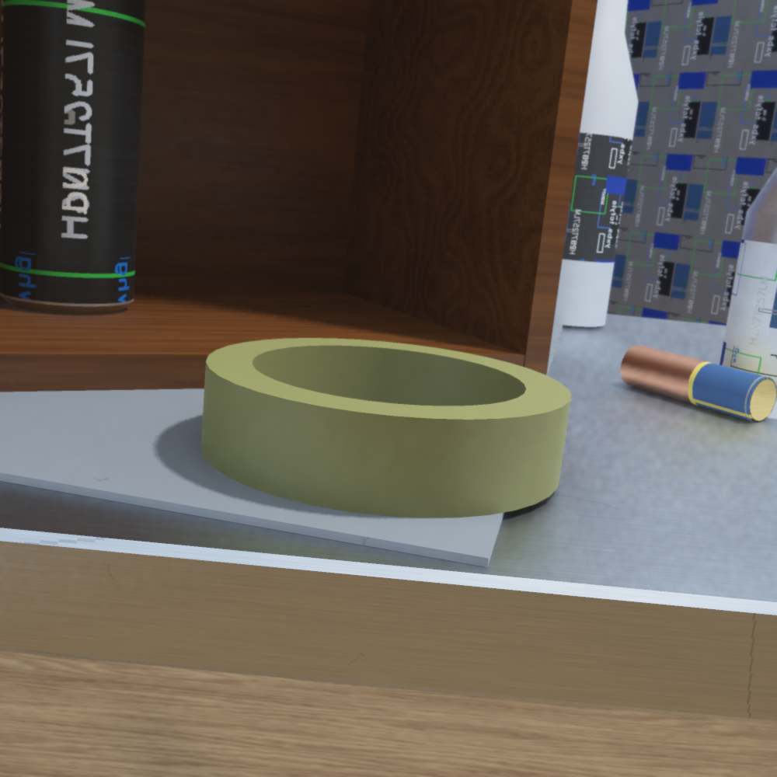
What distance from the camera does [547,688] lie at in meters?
0.200

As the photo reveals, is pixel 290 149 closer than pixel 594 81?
Yes

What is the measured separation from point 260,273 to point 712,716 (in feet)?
1.192

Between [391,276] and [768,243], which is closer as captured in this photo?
[768,243]

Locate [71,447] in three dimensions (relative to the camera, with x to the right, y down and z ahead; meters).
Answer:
(-0.083, 0.015, 0.246)

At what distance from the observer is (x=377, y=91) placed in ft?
1.629

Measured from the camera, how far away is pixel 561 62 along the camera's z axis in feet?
1.192

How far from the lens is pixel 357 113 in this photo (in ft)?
1.689

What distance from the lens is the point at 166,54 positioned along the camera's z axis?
462mm

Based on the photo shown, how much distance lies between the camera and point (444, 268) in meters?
0.440

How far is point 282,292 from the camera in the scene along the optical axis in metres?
0.508

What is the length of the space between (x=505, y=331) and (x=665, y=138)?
4.014m

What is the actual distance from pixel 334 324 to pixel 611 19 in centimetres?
28.5

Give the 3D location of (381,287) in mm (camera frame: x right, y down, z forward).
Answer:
(-4, -53, 496)

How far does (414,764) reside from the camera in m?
1.336

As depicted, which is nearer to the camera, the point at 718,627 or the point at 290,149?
the point at 718,627

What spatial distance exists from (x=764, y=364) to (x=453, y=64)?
19.1 cm
